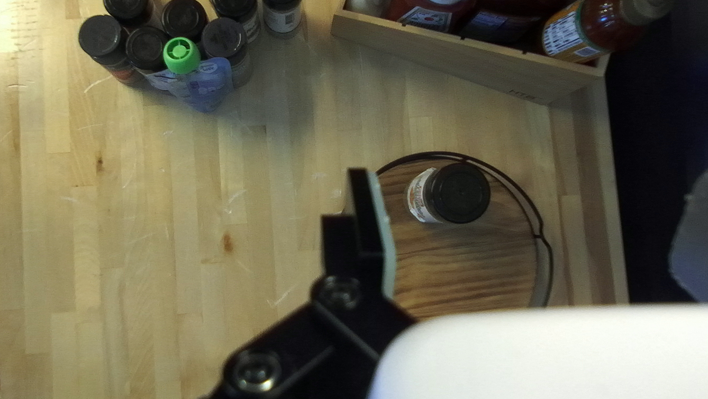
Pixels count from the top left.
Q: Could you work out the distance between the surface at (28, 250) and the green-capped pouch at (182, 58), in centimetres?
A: That's roughly 30.5 centimetres.
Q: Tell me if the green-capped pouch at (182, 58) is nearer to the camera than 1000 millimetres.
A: Yes.
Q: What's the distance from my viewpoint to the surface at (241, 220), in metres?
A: The depth is 0.632 metres.
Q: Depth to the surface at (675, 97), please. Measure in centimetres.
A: It's roughly 80.7 centimetres from the lens.
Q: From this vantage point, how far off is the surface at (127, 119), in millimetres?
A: Roughly 623 millimetres from the viewpoint.
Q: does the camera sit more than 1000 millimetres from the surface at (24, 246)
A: No.
